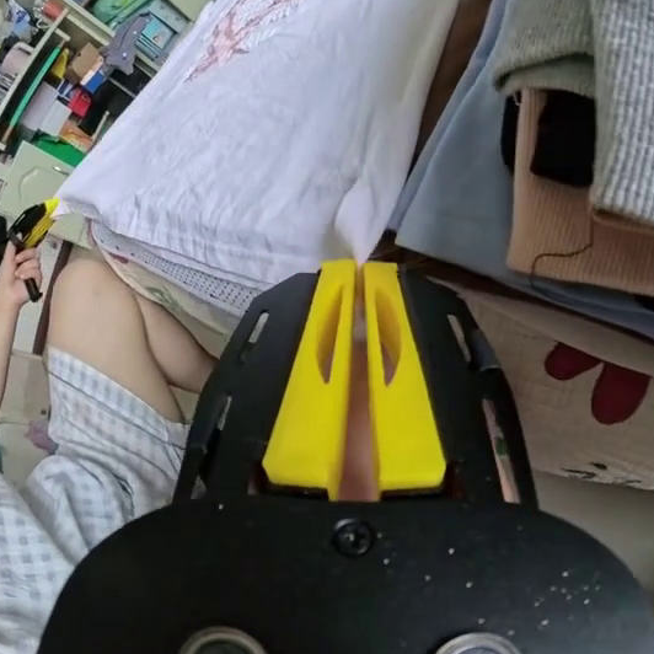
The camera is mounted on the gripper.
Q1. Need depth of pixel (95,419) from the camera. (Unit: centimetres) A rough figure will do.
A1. Maybe 38 cm.

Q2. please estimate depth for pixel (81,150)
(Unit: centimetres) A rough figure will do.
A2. 170 cm, roughly.

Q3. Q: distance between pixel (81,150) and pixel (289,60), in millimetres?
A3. About 2255 mm apart.

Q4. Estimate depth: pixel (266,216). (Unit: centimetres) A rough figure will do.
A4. Depth: 23 cm.

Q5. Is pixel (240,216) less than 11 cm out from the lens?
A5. nope

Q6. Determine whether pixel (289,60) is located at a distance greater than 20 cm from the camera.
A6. yep

